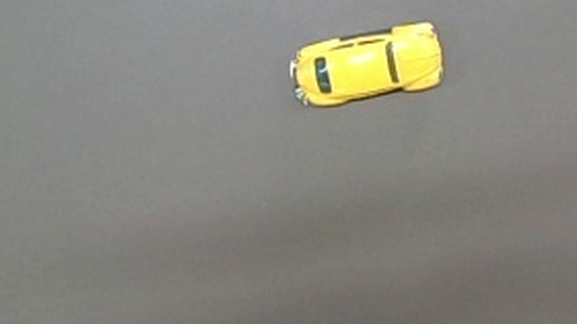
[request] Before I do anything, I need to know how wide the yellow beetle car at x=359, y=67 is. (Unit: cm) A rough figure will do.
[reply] 4 cm, roughly.
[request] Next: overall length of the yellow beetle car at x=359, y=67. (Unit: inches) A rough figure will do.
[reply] It comes to about 4 in.
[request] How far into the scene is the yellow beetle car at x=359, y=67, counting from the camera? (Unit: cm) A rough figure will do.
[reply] 56 cm, roughly.
